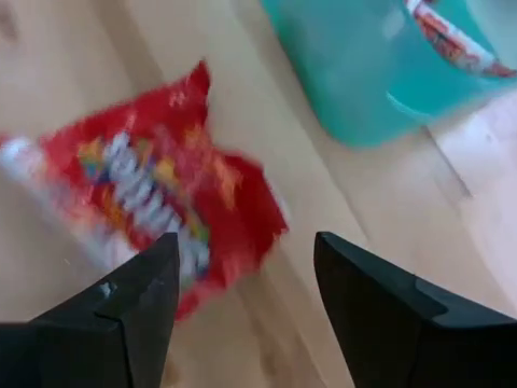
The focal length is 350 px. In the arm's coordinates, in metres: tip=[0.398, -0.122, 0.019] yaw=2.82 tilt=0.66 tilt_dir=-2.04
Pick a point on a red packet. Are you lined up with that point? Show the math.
Red packet: pixel (139, 199)
Where the gripper would land if lowered straight down: (250, 257)
Error right in the image ≈ -0.039 m
Error up in the image ≈ 0.020 m
Image right, in the arm's axes = (cos(yaw), sin(yaw)) = (cos(2.82), sin(2.82)) = (-0.949, 0.316)
Image up, in the arm's axes = (-sin(yaw), cos(yaw)) = (-0.316, -0.949)
Move = error right * image right + error up * image up = -0.039 * (-0.949, 0.316) + 0.020 * (-0.316, -0.949) = (0.031, -0.031) m
Goal = tip + move = (0.398, -0.122) + (0.031, -0.031) = (0.429, -0.153) m
Length of the move = sqrt(0.031^2 + (-0.031)^2) = 0.044 m
Lined up (within 0.02 m)? 0.044 >= 0.02, so no
